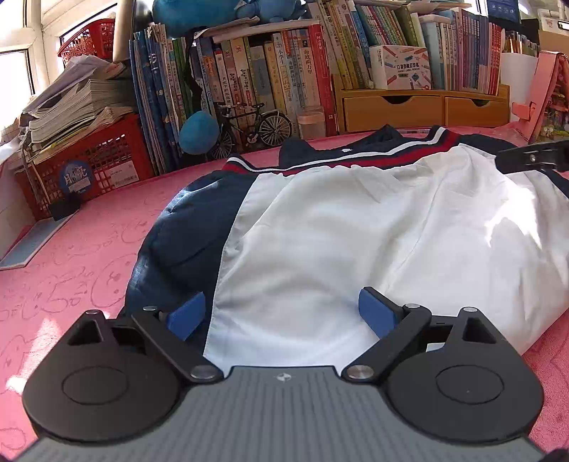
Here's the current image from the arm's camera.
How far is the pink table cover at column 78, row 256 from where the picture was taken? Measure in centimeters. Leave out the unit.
26.4
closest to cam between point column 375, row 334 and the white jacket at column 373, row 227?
point column 375, row 334
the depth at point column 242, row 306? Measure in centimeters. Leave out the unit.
14.5
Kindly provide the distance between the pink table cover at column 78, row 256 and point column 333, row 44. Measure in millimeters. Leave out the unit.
576
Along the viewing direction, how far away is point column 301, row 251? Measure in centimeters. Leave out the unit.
16.0
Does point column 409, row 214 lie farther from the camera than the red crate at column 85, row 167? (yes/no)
no
